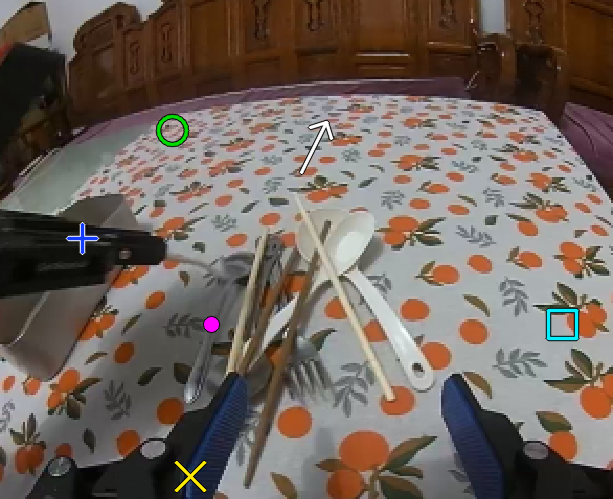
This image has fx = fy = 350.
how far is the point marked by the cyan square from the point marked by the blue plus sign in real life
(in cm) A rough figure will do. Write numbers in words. thirty centimetres
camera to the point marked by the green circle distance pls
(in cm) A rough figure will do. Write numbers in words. sixty-eight centimetres
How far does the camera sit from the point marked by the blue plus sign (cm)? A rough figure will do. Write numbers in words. thirteen centimetres
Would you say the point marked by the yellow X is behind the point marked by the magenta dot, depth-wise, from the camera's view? no
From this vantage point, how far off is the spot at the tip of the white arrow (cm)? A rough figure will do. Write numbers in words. fifty-four centimetres
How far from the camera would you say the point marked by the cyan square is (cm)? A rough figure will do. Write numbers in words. twenty centimetres
